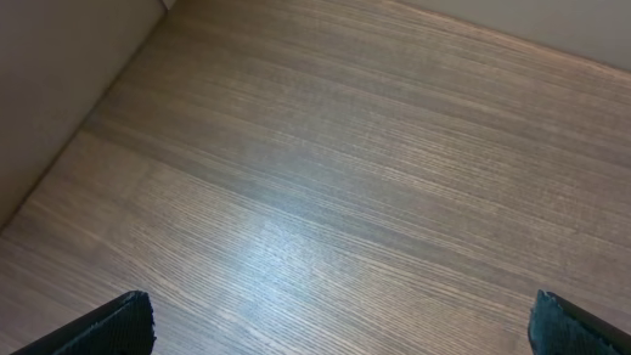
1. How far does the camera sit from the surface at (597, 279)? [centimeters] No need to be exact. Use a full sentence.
From where the picture was taken, the surface at (597, 279) is about 31 centimeters away.
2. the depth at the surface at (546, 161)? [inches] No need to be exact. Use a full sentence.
The distance between the lens and the surface at (546, 161) is 14 inches.
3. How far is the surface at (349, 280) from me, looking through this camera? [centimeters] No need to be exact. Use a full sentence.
The surface at (349, 280) has a depth from the camera of 34 centimeters.
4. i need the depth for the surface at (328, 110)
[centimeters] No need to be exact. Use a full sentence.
The estimated depth of the surface at (328, 110) from the camera is 40 centimeters.
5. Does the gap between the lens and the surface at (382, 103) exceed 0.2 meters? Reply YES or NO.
YES
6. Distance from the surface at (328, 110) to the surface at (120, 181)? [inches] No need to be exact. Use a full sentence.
The surface at (120, 181) and the surface at (328, 110) are 9 inches apart.
